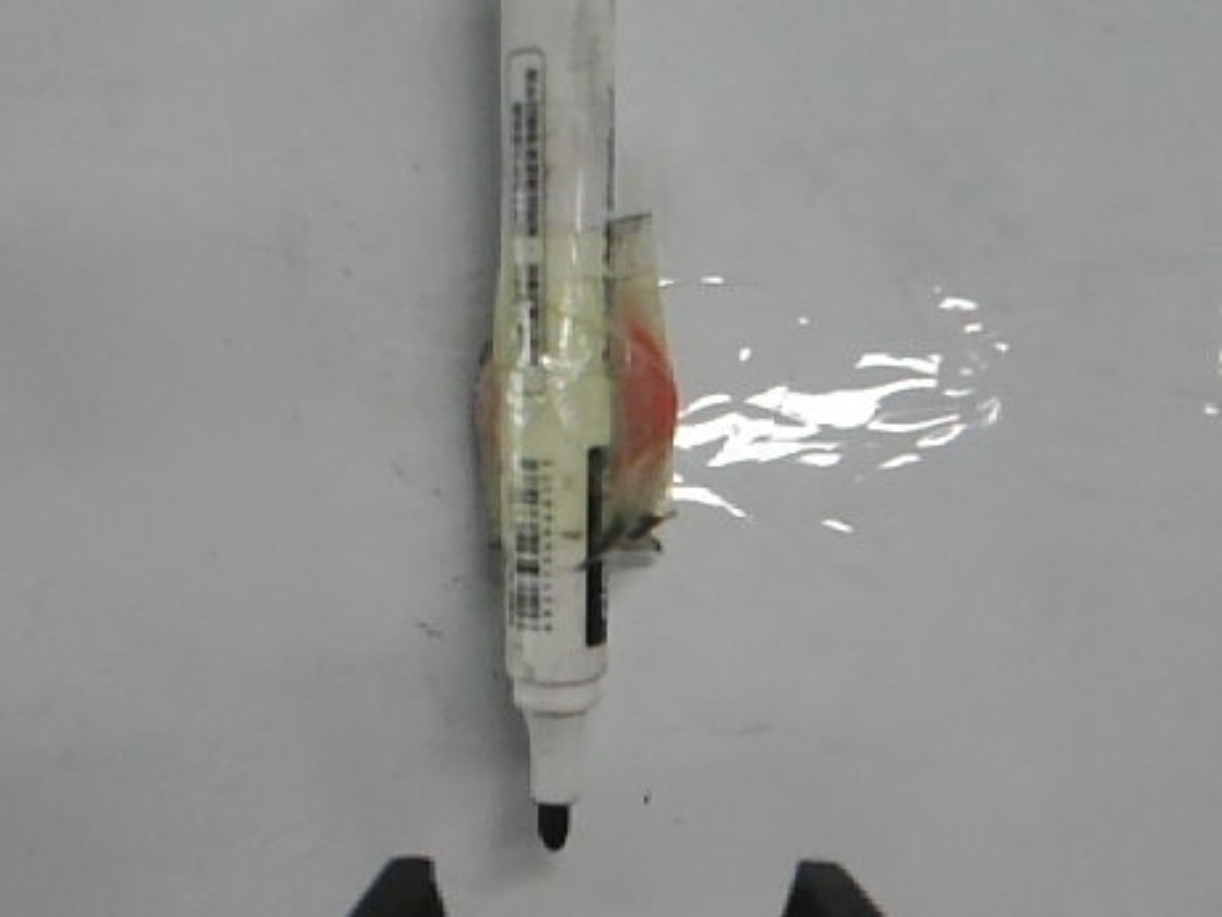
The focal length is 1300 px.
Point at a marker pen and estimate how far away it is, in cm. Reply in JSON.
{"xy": [552, 422], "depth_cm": 17.6}
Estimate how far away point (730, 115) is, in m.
0.198
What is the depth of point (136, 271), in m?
0.191
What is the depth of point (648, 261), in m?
0.190
